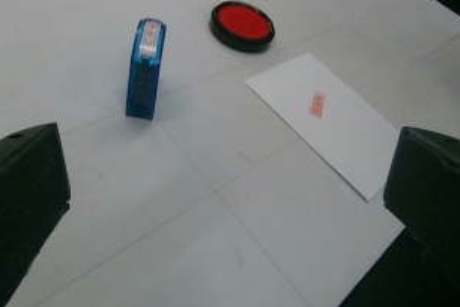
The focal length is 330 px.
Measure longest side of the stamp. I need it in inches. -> 2.7in
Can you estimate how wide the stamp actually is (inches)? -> 0.7in
